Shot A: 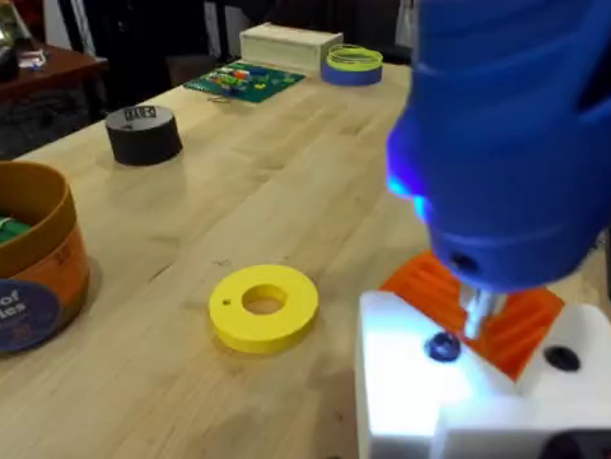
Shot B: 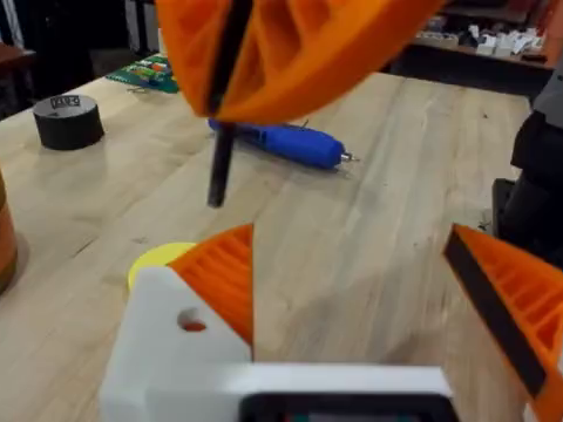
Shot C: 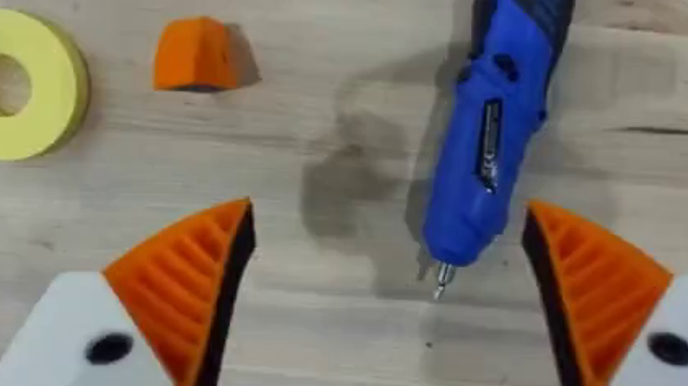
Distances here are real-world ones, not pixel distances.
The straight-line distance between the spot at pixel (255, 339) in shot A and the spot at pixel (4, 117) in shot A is 3320 millimeters.
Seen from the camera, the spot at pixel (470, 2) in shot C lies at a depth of 350 millimeters.
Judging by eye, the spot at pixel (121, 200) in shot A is 539 millimeters from the camera.
